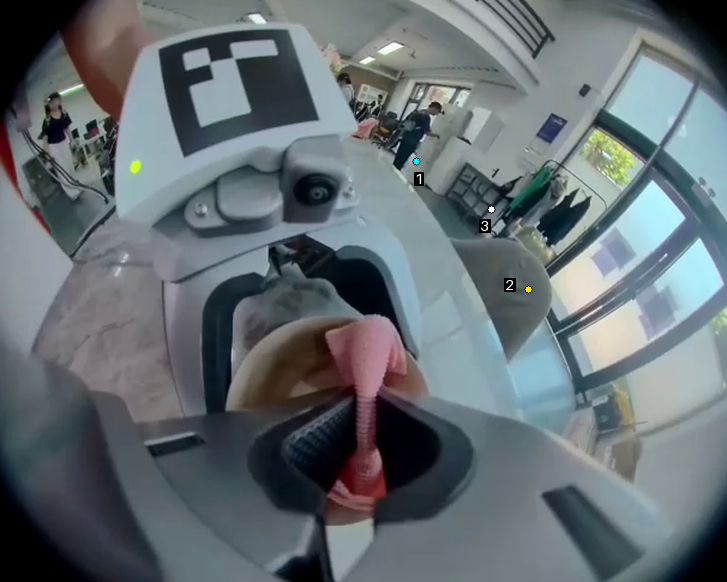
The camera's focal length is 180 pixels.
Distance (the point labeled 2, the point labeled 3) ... 286 cm
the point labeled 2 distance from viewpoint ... 39 cm
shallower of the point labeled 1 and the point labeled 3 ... the point labeled 3
